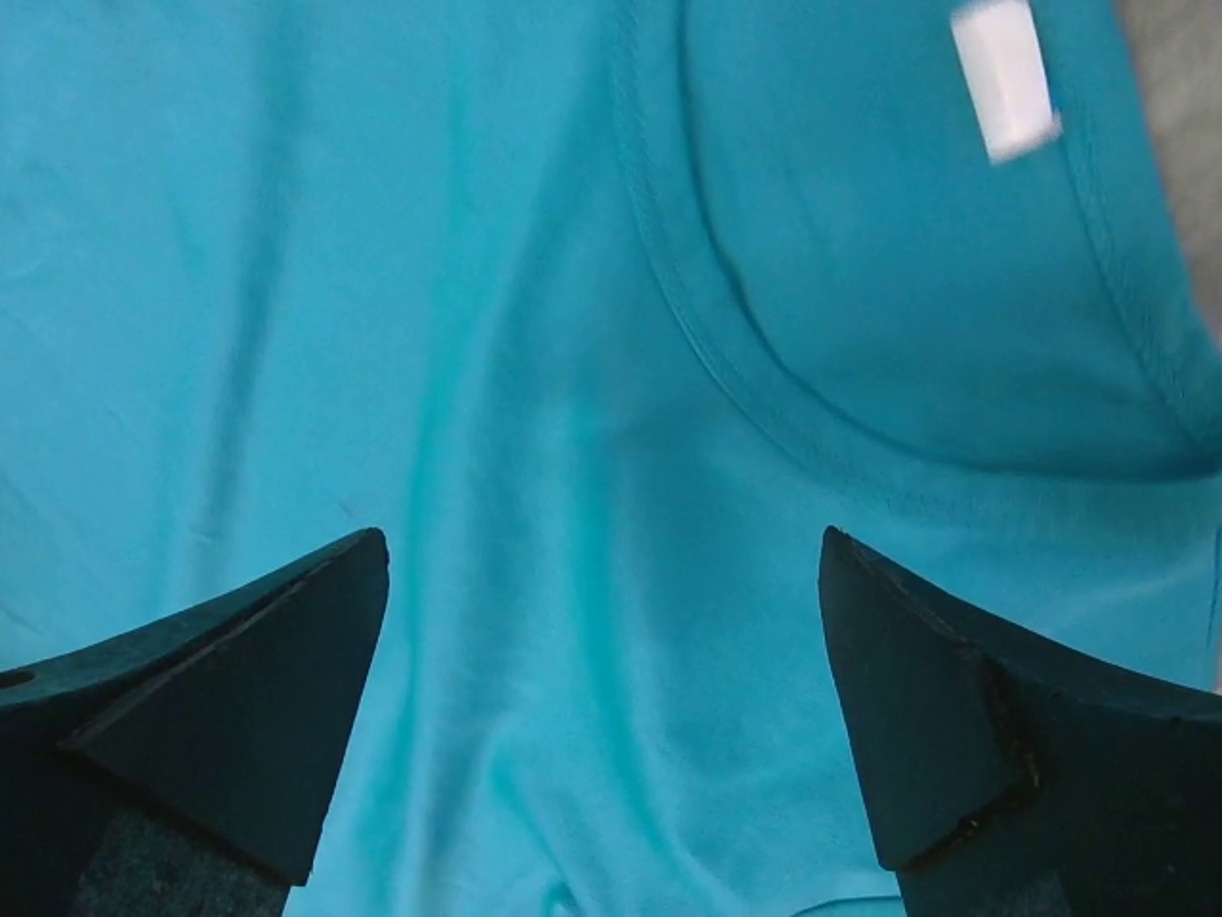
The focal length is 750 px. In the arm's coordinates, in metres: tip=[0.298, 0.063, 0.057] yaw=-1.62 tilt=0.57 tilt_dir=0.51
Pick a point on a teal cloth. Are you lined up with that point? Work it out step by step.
Teal cloth: pixel (596, 297)
Where the gripper would land: (666, 458)
Error right in the image ≈ -0.018 m
Error up in the image ≈ 0.040 m
Image right, in the arm's axes = (cos(yaw), sin(yaw)) = (cos(-1.62), sin(-1.62)) = (-0.049, -0.999)
Image up, in the arm's axes = (-sin(yaw), cos(yaw)) = (0.999, -0.049)
Move = error right · image right + error up · image up = -0.018 · (-0.049, -0.999) + 0.040 · (0.999, -0.049) = (0.041, 0.016) m
New position = tip + move = (0.298, 0.063) + (0.041, 0.016) = (0.339, 0.079) m
Distance to move = √(0.041² + 0.016²) = 0.044 m
Lined up (within 0.02 m)? 0.044 ≥ 0.02, so no
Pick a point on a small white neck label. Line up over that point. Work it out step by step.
Small white neck label: pixel (995, 29)
Where the gripper would land: (666, 458)
Error right in the image ≈ 0.060 m
Error up in the image ≈ 0.093 m
Image right, in the arm's axes = (cos(yaw), sin(yaw)) = (cos(-1.62), sin(-1.62)) = (-0.049, -0.999)
Image up, in the arm's axes = (-sin(yaw), cos(yaw)) = (0.999, -0.049)
Move = error right · image right + error up · image up = 0.060 · (-0.049, -0.999) + 0.093 · (0.999, -0.049) = (0.090, -0.064) m
New position = tip + move = (0.298, 0.063) + (0.090, -0.064) = (0.388, -0.001) m
Distance to move = √(0.090² + (-0.064)²) = 0.110 m
Lined up already (within 0.02 m)? 0.110 ≥ 0.02, so no
